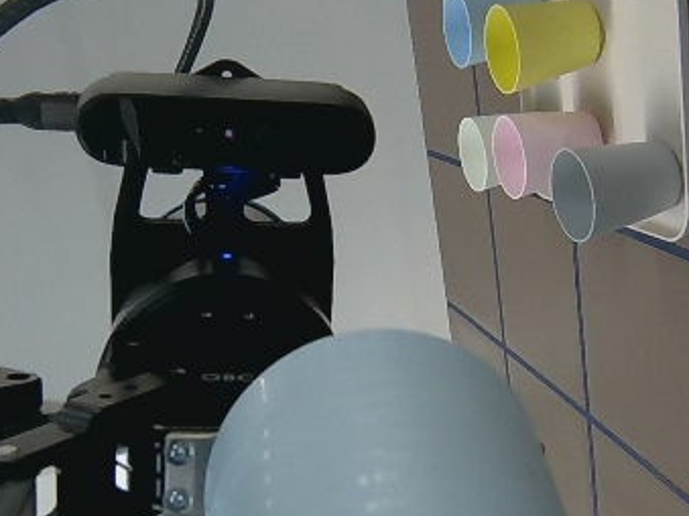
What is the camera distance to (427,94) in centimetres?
135.6

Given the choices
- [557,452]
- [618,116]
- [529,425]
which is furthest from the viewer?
[557,452]

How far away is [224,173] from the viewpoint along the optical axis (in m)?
0.286

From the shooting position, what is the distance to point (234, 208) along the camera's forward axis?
291 millimetres

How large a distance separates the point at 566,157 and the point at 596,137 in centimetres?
10.2

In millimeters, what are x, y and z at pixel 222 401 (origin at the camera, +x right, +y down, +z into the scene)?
(-31, 37, 241)

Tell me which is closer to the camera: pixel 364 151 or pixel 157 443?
pixel 157 443

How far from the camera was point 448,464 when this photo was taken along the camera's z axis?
0.492 feet

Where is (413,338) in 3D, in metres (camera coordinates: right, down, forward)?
(0.013, 0.016, 0.183)

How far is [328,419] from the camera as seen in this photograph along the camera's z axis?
16.4cm

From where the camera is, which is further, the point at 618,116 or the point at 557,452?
the point at 557,452

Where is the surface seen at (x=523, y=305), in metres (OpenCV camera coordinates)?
(0.219, 0.059, 1.154)

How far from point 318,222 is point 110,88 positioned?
0.074 metres

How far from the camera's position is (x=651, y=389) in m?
0.881

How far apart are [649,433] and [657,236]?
0.719 ft

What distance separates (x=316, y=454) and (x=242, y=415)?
2.8cm

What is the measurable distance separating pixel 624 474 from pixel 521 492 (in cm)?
88.4

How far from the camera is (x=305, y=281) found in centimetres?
29.9

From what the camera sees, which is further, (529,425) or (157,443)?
(157,443)

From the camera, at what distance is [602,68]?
0.845 m

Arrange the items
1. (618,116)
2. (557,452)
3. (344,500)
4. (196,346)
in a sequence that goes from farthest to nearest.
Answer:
(557,452) > (618,116) > (196,346) > (344,500)

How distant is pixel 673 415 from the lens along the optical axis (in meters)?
0.847

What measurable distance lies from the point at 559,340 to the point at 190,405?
0.884 meters
